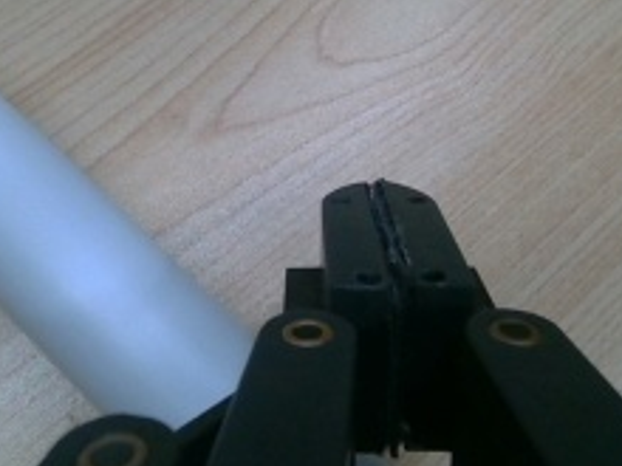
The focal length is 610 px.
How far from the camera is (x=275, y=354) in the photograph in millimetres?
70

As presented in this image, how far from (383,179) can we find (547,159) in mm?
40

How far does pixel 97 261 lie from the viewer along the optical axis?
0.092 m

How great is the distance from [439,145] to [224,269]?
0.052m

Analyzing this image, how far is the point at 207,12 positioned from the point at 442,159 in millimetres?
60

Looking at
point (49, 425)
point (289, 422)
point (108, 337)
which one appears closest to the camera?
point (289, 422)

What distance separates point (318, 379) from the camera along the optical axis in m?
0.065

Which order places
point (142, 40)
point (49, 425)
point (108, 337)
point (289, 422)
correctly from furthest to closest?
1. point (142, 40)
2. point (49, 425)
3. point (108, 337)
4. point (289, 422)

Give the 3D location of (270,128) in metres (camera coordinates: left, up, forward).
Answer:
(0.008, 0.022, 0.126)

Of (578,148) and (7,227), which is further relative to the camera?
(578,148)

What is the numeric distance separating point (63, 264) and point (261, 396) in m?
0.055

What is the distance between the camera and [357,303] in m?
0.077

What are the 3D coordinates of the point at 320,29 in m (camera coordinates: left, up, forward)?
(-0.002, 0.045, 0.133)

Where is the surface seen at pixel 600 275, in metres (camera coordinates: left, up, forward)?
(-0.060, -0.009, 0.128)

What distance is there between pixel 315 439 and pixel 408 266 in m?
0.031

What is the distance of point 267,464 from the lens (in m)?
0.054

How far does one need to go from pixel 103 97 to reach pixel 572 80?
0.341ft

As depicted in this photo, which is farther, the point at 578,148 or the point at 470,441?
the point at 578,148

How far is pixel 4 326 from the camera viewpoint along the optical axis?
109 mm

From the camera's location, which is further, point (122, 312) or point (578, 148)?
point (578, 148)

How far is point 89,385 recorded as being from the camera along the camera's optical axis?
9.1 cm

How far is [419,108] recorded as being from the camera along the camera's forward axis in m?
0.132

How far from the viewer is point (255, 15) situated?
132mm
